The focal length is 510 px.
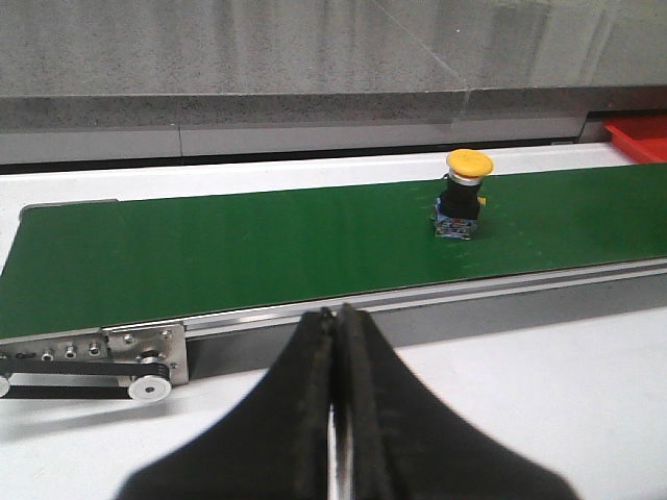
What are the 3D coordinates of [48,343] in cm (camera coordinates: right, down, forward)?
(-18.7, 7.6, 33.6)

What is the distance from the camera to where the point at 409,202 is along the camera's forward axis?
0.496m

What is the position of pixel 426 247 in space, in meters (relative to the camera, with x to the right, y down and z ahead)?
(0.080, 0.018, 0.443)

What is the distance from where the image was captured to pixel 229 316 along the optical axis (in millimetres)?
369

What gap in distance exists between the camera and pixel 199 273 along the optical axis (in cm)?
39.7

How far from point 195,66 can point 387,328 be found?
426 mm

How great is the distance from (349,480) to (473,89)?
660mm

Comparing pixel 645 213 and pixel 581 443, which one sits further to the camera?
pixel 645 213

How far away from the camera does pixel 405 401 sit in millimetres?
78

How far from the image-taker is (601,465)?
0.372 m

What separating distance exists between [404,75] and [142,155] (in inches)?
14.16

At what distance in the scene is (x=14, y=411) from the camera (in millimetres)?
367

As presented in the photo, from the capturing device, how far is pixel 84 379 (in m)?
0.349

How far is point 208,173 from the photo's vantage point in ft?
2.105

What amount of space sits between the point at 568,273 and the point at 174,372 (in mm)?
330

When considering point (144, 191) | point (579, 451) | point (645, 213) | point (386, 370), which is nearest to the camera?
point (386, 370)

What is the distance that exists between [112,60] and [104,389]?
45.7 centimetres

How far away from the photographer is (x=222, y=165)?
660 mm

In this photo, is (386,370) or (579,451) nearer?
(386,370)

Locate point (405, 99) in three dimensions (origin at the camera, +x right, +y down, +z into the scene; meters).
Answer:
(0.092, -0.164, 0.660)

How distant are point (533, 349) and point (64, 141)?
0.554 meters

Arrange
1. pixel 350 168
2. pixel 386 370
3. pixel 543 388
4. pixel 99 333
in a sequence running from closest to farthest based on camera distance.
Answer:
pixel 386 370, pixel 99 333, pixel 543 388, pixel 350 168

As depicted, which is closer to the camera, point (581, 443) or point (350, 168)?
point (581, 443)
